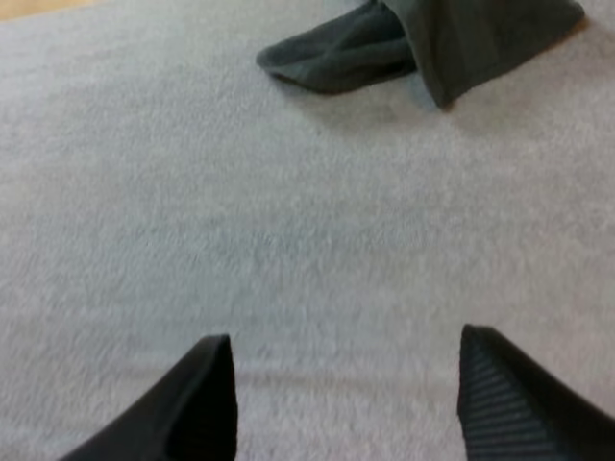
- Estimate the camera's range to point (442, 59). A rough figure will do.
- 18 inches.
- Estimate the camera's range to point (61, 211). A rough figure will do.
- 22 inches.
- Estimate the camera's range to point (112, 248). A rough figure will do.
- 20 inches.
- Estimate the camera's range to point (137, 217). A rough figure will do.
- 20 inches.
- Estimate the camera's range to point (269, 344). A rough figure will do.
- 17 inches.
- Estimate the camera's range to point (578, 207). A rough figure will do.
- 16 inches.
